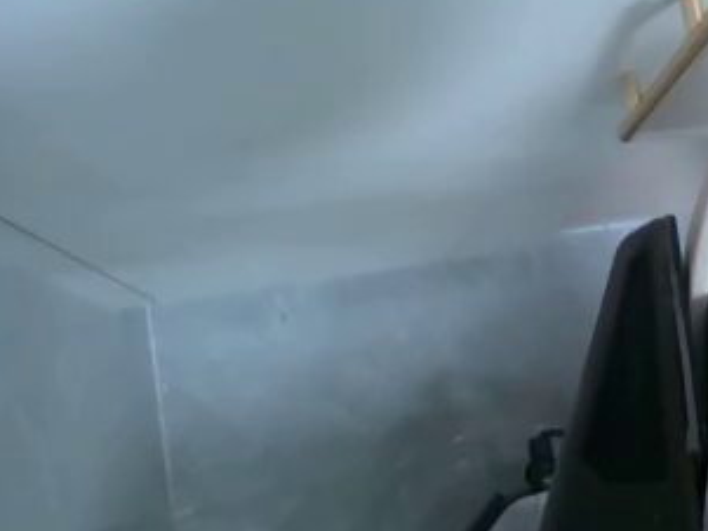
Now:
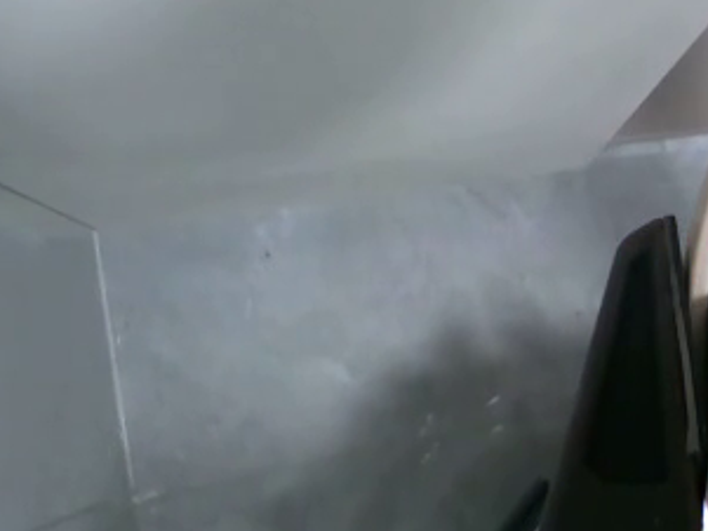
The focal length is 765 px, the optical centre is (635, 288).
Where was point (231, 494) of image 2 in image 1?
[250, 512]
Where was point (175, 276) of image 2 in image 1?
[210, 334]
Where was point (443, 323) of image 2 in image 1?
[424, 372]
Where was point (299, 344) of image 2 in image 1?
[308, 389]
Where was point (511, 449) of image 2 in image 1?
[480, 477]
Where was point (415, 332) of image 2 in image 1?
[402, 380]
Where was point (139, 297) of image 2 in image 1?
[182, 351]
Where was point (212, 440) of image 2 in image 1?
[236, 467]
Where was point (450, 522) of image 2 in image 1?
out of view
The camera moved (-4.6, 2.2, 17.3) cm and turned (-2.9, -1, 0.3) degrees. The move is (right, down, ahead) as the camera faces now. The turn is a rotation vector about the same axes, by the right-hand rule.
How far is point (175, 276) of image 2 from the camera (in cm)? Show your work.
Match in image 1: (210, 334)
Lens distortion: small
Corrected for the turn = (210, 334) rotated by (2.9, 1, -0.3) degrees = (228, 297)
Disparity in x = 228 − 175 = 53 px
Pixels from centre = 228 − 635 = -407 px
Depth = (focal length × move right − pixels from centre × move ahead) ÷ disparity = (765 × (-4.6) − (-407) × 17.3) ÷ 53 = (-3519 − (-7041.1)) ÷ 53 = 3522.1 ÷ 53 = 66.5 cm
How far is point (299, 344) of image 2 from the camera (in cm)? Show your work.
Match in image 1: (308, 389)
Lens distortion: small
Corrected for the turn = (308, 389) rotated by (2.9, 1, -0.3) degrees = (326, 351)
Disparity in x = 326 − 299 = 27 px
Pixels from centre = 326 − 635 = -309 px
Depth = (focal length × move right − pixels from centre × move ahead) ÷ disparity = (765 × (-4.6) − (-309) × 17.3) ÷ 27 = (-3519 − (-5345.7)) ÷ 27 = 1826.7 ÷ 27 = 67.7 cm
